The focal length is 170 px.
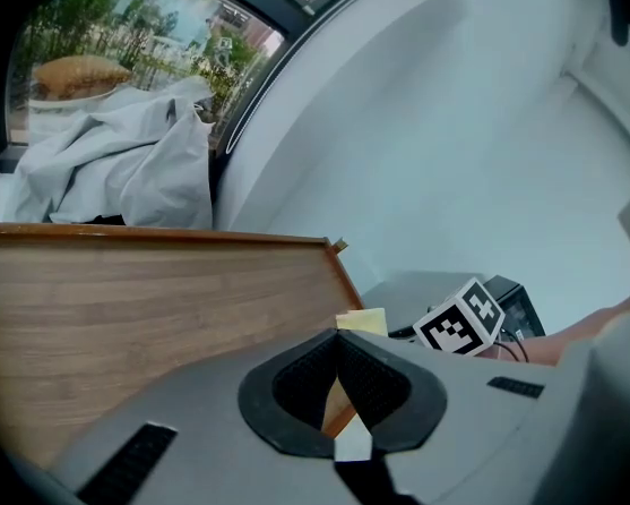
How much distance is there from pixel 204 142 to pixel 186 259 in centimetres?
28.0

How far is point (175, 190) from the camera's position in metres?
0.273

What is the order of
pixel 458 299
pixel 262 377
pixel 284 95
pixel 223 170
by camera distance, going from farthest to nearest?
pixel 223 170 > pixel 284 95 > pixel 458 299 > pixel 262 377

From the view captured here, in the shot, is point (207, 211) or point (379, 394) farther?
point (207, 211)

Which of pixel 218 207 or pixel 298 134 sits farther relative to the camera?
pixel 218 207

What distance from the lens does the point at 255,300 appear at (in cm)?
21.4

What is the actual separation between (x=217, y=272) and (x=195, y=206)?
0.706 ft

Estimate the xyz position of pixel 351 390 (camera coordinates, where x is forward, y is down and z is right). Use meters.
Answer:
(0.089, 0.086, 0.021)

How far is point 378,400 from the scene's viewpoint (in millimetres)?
66

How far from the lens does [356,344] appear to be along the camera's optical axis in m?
0.084

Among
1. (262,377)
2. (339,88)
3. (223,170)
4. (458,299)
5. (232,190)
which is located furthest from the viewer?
(223,170)

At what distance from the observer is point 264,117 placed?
354 mm

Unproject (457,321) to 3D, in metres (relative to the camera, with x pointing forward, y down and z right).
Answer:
(0.132, 0.071, 0.141)

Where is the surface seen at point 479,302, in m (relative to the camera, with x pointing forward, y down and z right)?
(0.133, 0.056, 0.174)

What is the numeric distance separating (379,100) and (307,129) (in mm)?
177

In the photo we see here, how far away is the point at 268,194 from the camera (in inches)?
15.82

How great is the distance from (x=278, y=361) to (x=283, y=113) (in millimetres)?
413

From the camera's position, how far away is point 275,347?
0.083 metres

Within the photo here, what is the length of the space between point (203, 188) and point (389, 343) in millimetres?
395

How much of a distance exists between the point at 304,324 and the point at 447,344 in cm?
18.4

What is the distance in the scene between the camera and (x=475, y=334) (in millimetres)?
116

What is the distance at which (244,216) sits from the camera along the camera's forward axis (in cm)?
42.8
